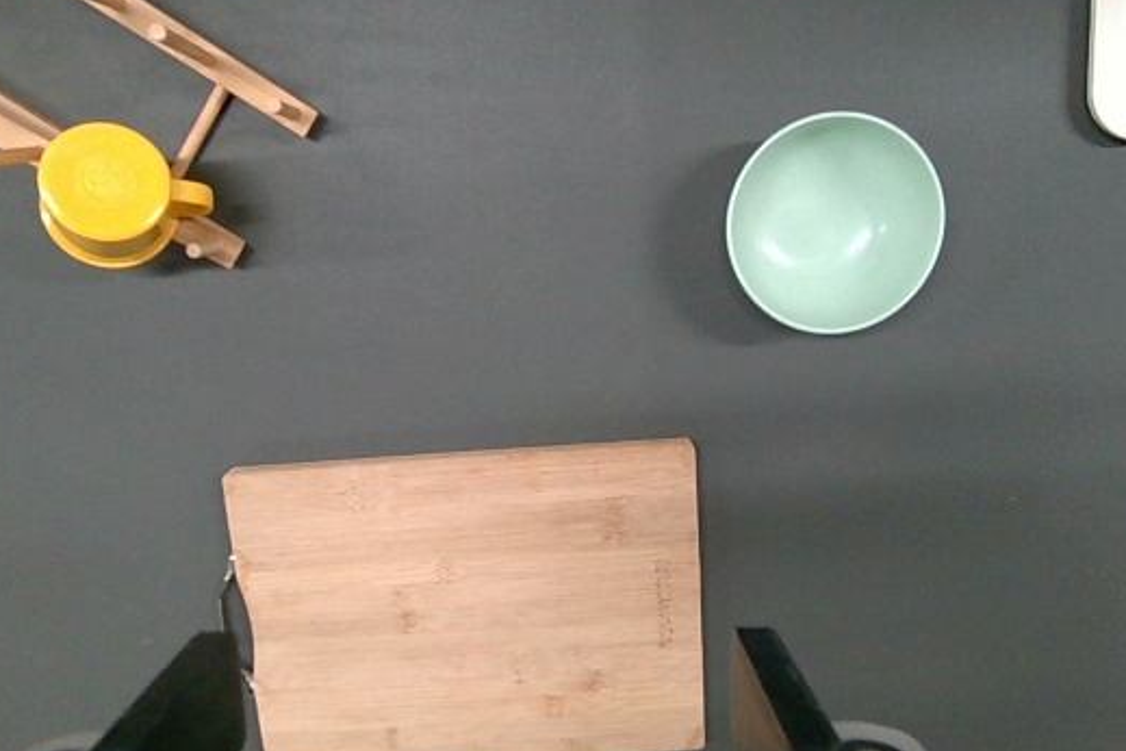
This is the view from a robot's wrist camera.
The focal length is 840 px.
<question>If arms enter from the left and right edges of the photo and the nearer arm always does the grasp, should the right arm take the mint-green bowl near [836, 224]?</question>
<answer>yes</answer>
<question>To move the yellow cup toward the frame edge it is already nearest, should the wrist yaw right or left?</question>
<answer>right</answer>
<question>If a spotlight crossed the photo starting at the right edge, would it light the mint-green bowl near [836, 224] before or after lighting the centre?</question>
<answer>before</answer>
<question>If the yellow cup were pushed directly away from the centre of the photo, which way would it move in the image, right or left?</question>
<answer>left</answer>
